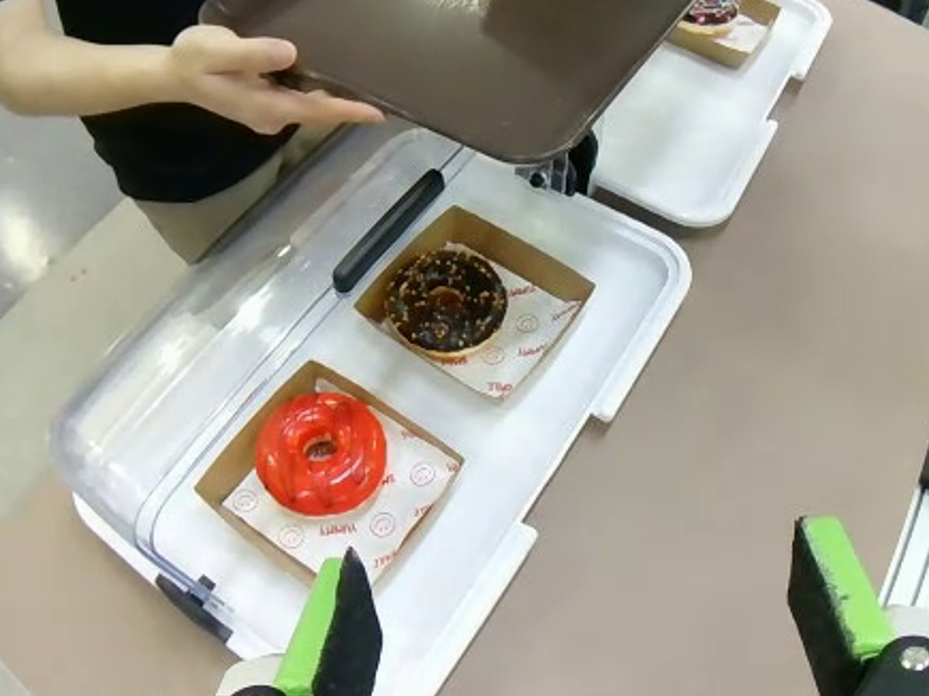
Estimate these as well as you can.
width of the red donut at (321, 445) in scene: 89 mm.
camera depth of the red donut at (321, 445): 520 mm.
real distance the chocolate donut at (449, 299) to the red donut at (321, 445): 153 mm.
